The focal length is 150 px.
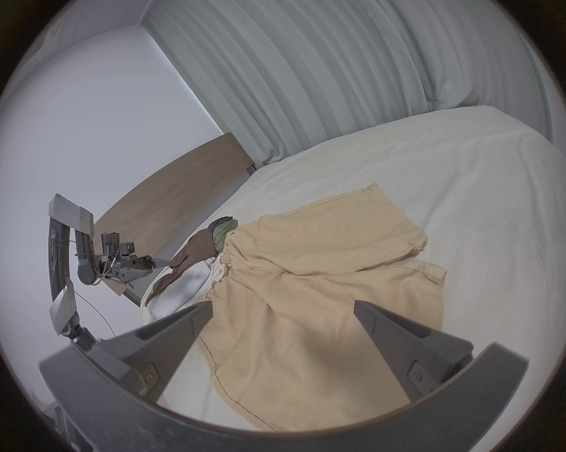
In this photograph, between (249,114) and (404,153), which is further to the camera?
(249,114)

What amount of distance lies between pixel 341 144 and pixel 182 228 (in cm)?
112.1

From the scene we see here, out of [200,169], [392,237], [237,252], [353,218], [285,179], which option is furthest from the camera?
[200,169]

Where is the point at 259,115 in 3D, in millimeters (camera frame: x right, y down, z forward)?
(-186, -920, 1083)

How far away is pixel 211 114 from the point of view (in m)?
1.130

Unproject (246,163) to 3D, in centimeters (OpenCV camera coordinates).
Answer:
(-33.3, -60.1, 136.4)

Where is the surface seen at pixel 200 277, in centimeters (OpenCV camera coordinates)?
(-25.5, 16.0, 43.4)

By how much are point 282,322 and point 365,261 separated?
14.8cm

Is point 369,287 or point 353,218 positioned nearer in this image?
point 369,287

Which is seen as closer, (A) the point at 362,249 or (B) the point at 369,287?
(B) the point at 369,287

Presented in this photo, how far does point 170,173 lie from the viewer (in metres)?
0.882

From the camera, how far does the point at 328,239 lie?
0.278 metres

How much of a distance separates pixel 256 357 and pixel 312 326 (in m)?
0.086

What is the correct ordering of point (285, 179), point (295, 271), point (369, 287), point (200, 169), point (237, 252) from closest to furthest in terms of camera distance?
point (369, 287)
point (295, 271)
point (237, 252)
point (285, 179)
point (200, 169)

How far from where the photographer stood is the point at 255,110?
1057mm

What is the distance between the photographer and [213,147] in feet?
3.727

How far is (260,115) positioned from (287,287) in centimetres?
133.2

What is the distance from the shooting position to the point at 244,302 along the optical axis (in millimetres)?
281

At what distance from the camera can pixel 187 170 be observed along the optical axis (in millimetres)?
970

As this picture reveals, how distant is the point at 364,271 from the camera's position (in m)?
0.171

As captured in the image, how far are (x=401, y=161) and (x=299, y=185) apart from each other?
365mm

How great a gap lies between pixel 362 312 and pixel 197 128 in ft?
5.195

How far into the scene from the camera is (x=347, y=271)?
190 mm
